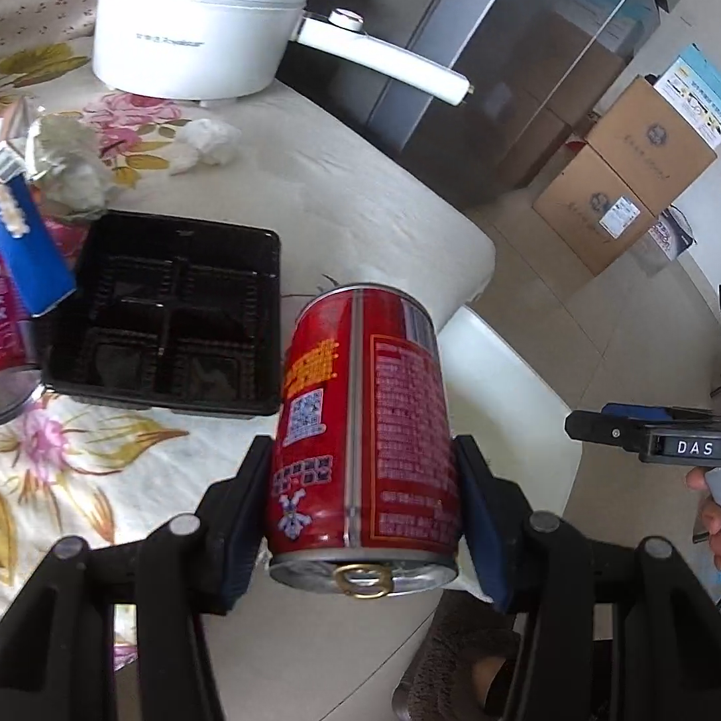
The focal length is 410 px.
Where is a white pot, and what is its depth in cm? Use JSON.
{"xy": [186, 17], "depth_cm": 23.8}
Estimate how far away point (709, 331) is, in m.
1.72
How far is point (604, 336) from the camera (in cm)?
102.4
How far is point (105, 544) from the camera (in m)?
0.14
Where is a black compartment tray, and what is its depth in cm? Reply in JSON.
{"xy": [171, 319], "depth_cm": 18.9}
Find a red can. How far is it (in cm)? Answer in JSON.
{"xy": [363, 511], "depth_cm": 7.8}
